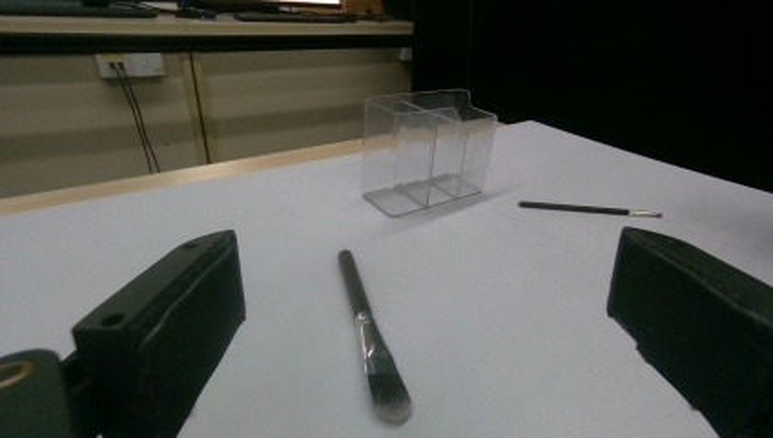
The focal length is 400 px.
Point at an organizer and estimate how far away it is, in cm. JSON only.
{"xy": [427, 135], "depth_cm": 35.1}
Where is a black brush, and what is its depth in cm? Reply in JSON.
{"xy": [391, 396], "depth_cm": 19.6}
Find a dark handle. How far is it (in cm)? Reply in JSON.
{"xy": [358, 300], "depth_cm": 26.0}
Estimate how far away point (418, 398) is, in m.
0.208
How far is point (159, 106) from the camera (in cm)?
129.1
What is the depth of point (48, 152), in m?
1.155
